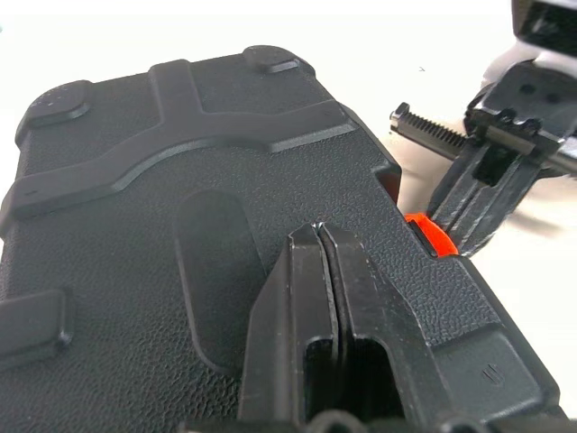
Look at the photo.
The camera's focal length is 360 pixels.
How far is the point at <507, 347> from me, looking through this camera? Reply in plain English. Roughly 8.6 centimeters from the viewpoint.
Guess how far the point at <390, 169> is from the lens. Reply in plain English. Looks like 11.9 centimeters.
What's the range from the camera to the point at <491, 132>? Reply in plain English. Approximately 14.4 centimeters.
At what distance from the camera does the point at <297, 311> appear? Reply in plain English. That's 6.1 centimeters.
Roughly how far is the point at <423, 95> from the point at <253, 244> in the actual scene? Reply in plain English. I'd say 18.3 centimeters.
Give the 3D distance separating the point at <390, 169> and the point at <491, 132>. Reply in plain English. I get 5.8 centimeters.
